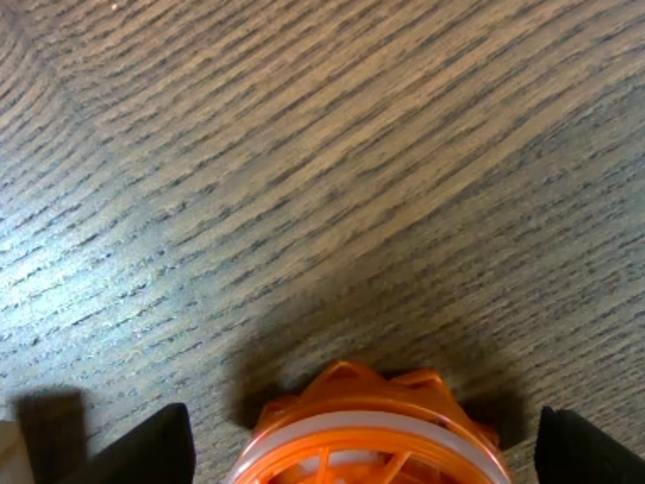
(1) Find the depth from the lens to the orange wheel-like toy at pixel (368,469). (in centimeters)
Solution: about 8.4 cm
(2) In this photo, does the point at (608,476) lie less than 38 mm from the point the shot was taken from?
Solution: no
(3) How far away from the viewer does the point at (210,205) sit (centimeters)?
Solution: about 10.1 cm
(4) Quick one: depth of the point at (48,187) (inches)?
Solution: about 4.1 in
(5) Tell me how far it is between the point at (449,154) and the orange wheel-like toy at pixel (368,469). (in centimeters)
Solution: about 5.2 cm
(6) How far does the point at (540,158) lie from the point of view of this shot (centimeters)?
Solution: about 9.0 cm
